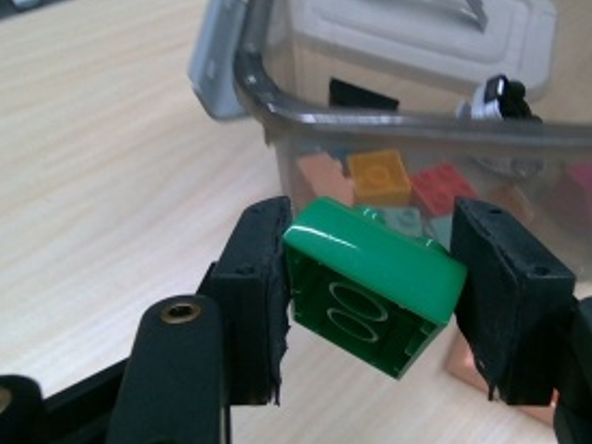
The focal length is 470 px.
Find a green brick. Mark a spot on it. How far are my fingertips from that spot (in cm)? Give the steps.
Where the fingertips would meet: pixel (373, 244), depth ≈ 11.4 cm
Green brick: pixel (371, 283), depth ≈ 8.6 cm
Forward = object depth - fingertip depth = 8.6 - 11.4 = -2.8 cm
Right of the fingertips ≈ -0.3 cm
Down from the fingertips ≈ 0.5 cm
Distance = √(forward² + right² + down²) = √((-2.8)² + (-0.3)² + 0.5²) = 2.9 cm
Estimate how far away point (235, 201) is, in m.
0.288
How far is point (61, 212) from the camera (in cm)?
27.4
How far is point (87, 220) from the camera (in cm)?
27.2
